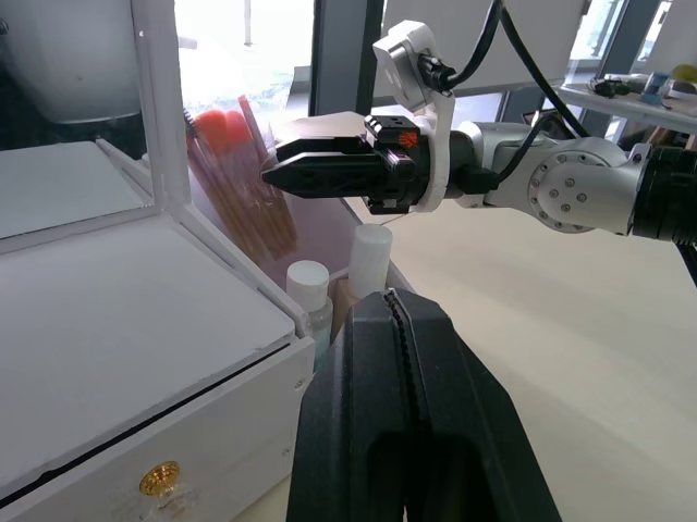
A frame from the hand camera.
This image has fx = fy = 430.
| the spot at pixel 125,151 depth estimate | 0.22 m |
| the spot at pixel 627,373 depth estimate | 0.35 m |
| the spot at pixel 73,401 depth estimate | 0.14 m |
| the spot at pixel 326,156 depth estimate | 0.26 m |
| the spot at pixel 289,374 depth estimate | 0.19 m |
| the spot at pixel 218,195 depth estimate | 0.27 m |
